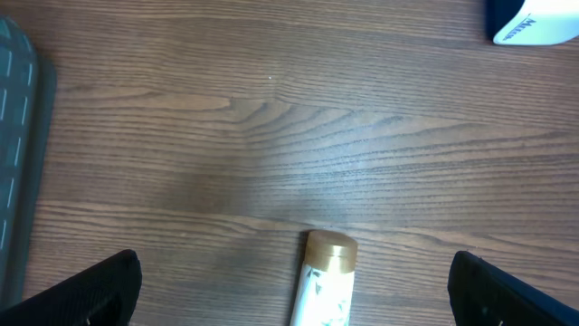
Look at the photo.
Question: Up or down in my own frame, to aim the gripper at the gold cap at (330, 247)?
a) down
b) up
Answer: a

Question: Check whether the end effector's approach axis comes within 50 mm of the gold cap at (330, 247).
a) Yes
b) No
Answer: b

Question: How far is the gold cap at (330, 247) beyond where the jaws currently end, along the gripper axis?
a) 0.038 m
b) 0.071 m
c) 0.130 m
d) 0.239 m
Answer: c

